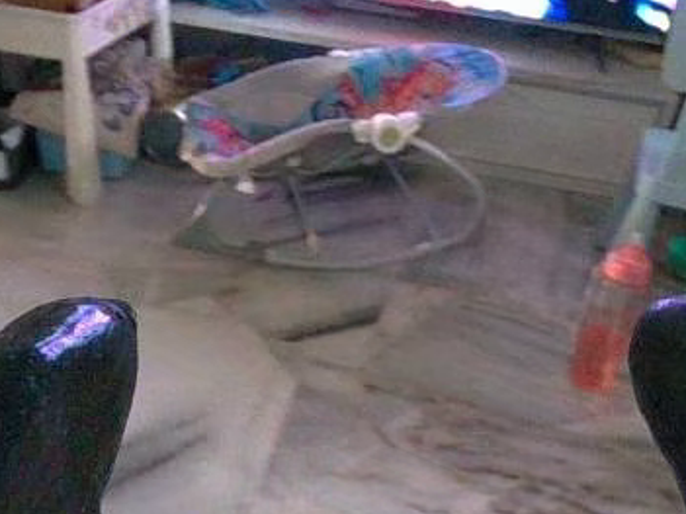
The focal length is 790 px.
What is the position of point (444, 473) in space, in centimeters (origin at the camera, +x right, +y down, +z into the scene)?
(15.0, 32.6, 115.7)

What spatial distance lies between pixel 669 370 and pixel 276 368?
126.0 cm

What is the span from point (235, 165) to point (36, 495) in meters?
1.445

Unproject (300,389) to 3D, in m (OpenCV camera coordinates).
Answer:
(-0.072, 0.223, 1.290)

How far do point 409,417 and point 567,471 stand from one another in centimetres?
25.5

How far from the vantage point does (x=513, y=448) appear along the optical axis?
3.978ft

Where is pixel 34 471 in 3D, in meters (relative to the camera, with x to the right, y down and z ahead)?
(-0.028, 0.019, 0.069)

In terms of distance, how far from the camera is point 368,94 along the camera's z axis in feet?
5.864

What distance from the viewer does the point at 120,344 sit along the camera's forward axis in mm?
95

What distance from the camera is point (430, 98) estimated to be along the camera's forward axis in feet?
5.475

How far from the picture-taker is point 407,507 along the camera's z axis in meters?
1.097

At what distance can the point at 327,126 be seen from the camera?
59.28 inches

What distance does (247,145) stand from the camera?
167.7cm

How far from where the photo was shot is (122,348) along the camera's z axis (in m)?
0.096

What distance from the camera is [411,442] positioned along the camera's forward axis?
120.6cm
